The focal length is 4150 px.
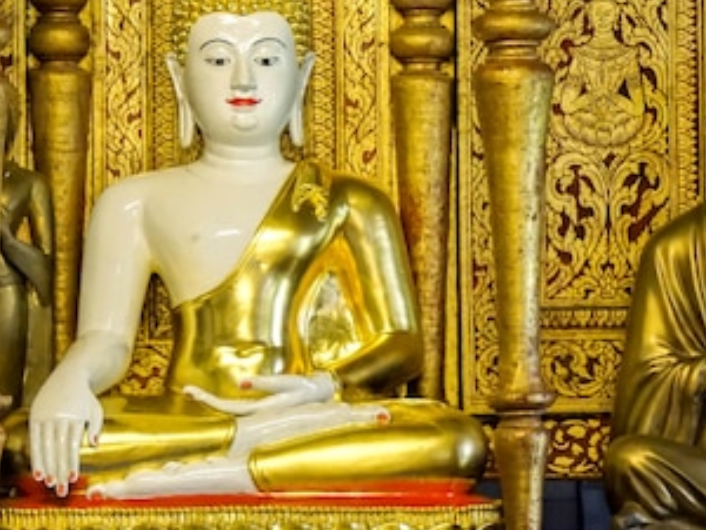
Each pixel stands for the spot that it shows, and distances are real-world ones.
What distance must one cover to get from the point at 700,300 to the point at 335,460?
1.02 metres

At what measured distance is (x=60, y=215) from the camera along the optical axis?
35.5 ft

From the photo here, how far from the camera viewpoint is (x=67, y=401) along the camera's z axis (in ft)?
33.1

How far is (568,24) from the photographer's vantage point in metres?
11.0

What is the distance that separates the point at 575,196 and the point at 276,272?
973 millimetres

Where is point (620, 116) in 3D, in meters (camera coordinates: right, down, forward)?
(0.71, -0.39, 11.04)

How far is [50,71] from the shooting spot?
35.7ft

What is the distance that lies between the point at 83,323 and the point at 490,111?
50.8 inches

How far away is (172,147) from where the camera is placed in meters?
11.0

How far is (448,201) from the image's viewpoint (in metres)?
10.9

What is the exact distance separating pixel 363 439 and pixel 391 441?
7 centimetres

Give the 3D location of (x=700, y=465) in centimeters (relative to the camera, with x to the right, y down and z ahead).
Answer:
(82, 47, 986)

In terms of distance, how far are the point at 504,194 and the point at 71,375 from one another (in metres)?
1.18

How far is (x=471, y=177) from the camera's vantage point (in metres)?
11.0

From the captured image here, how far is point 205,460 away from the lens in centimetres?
1001

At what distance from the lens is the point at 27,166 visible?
10908mm

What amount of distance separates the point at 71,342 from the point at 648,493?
1786 mm

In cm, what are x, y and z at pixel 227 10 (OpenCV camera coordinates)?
(-32, -65, 1062)
